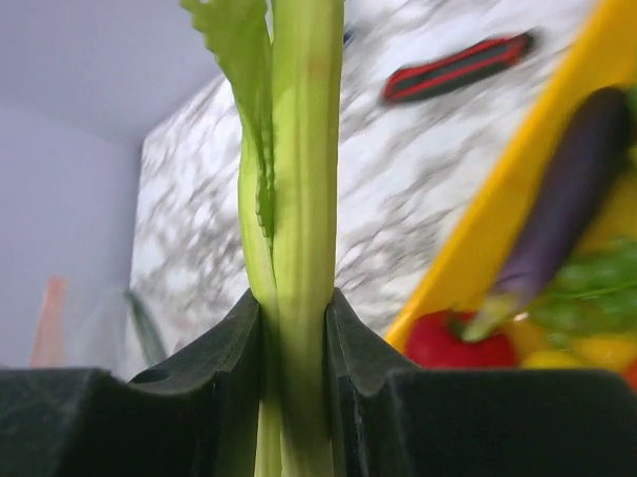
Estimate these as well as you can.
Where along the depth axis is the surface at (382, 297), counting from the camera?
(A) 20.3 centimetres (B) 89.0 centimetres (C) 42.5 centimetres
(C) 42.5 centimetres
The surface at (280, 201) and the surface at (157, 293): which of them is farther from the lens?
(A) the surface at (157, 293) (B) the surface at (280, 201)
(A) the surface at (157, 293)
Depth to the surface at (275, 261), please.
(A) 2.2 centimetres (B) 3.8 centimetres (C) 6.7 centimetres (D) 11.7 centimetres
(D) 11.7 centimetres
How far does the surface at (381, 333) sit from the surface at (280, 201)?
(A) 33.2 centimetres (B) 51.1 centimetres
(A) 33.2 centimetres
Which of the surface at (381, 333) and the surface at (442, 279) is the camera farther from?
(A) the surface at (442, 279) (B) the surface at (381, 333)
(B) the surface at (381, 333)
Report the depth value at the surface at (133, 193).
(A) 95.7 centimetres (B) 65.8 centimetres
(A) 95.7 centimetres
